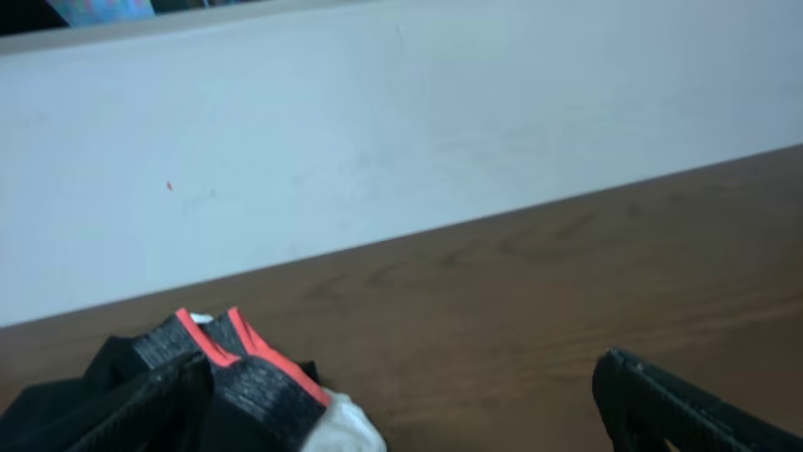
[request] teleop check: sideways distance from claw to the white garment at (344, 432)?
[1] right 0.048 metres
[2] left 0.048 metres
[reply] [2]
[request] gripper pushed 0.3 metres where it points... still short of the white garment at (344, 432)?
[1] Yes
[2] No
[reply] [2]
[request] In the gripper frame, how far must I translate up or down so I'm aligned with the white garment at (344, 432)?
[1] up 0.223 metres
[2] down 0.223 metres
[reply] [2]
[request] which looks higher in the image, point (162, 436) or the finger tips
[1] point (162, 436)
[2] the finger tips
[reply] [2]
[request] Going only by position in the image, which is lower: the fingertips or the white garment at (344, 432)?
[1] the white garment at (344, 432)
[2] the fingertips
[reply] [1]
